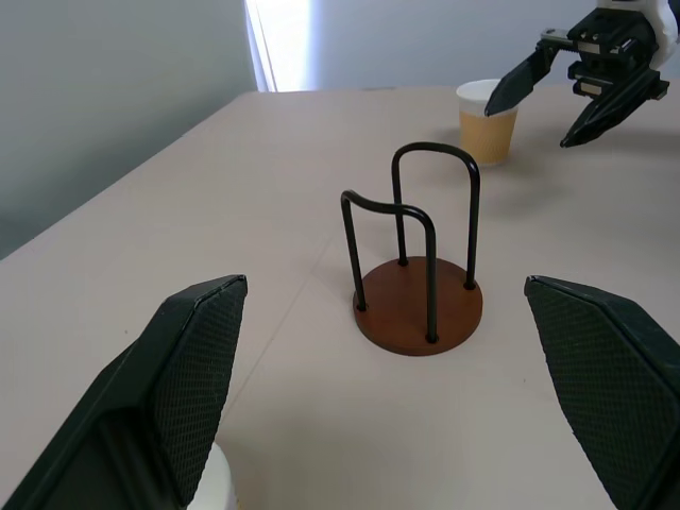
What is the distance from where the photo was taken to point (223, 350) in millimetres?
87

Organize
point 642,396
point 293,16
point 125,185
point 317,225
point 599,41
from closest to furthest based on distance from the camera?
point 642,396 < point 599,41 < point 317,225 < point 125,185 < point 293,16

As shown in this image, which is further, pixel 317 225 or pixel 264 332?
pixel 317 225

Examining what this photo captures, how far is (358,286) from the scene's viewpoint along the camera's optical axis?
0.321 m

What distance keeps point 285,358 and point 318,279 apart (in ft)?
0.284

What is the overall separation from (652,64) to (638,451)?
1.144 ft

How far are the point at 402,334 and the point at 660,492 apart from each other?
0.249 meters

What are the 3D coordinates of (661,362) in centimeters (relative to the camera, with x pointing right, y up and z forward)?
(4.8, -1.6, 6.2)

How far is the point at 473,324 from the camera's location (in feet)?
0.997

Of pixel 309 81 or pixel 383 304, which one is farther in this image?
pixel 309 81

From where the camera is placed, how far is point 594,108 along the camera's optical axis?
289mm

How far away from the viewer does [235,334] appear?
0.312ft

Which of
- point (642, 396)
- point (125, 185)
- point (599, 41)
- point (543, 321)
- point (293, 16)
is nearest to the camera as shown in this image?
point (642, 396)

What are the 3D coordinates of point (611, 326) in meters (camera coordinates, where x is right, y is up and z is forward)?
(0.047, -0.012, 0.071)

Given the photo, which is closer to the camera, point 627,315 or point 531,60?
point 627,315

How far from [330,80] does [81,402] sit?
101.9 centimetres

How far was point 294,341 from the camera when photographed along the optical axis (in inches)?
13.06

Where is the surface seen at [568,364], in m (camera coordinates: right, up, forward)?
(0.047, -0.022, 0.084)

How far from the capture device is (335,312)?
1.139ft

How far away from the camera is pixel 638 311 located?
73 millimetres

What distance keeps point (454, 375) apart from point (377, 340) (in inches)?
2.35

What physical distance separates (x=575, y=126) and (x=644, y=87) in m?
0.061

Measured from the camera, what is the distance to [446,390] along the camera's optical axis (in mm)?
276
